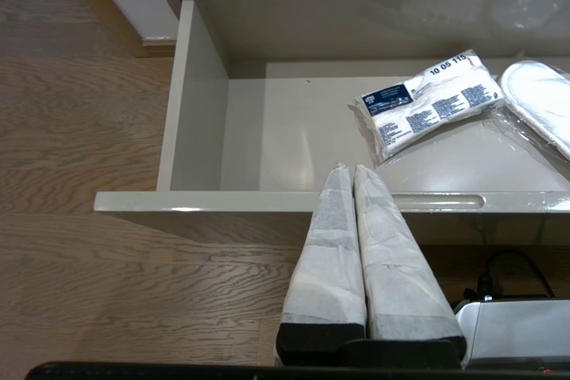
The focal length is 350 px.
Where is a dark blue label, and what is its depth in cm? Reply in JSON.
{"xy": [382, 101], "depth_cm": 52.1}
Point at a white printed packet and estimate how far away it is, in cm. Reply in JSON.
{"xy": [453, 91], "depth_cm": 50.2}
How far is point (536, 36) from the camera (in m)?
0.515
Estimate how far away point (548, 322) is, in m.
0.588
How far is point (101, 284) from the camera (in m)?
0.895
